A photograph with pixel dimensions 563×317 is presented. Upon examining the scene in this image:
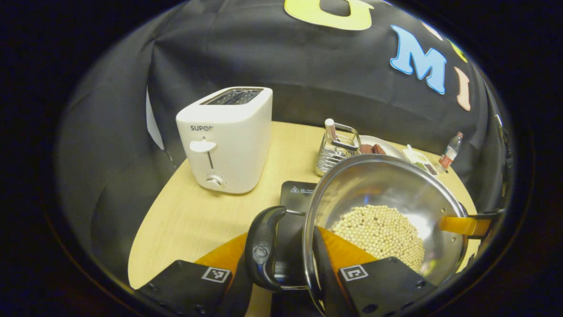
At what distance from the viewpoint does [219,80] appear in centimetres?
40.9

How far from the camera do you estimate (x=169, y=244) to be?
0.152 metres

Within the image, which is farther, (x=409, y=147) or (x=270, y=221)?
(x=409, y=147)

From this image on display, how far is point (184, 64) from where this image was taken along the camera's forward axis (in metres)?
0.349

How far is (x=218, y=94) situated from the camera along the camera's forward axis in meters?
0.261

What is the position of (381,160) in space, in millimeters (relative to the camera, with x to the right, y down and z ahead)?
(150, 2, 195)

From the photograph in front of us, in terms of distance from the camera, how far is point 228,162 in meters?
0.207

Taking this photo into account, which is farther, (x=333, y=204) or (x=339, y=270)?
(x=333, y=204)

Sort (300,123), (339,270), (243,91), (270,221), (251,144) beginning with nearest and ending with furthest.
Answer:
(339,270) → (270,221) → (251,144) → (243,91) → (300,123)

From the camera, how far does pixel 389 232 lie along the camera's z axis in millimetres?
167

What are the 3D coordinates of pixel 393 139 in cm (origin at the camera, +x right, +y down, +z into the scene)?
(45.9, -9.5, 50.2)

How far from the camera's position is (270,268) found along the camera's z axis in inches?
3.04

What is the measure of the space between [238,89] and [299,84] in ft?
0.684

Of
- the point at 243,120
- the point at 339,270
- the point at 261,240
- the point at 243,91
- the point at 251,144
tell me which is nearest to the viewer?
the point at 339,270

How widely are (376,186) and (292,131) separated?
0.314m

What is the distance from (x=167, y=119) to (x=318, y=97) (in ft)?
1.950

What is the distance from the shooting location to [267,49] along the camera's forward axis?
34.7cm

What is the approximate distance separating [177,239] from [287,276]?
0.175m

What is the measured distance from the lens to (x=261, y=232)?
10.4cm

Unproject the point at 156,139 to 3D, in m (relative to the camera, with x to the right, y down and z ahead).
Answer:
(-0.536, -0.099, 0.495)

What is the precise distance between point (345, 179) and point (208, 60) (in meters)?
0.534

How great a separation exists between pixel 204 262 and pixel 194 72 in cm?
56.8
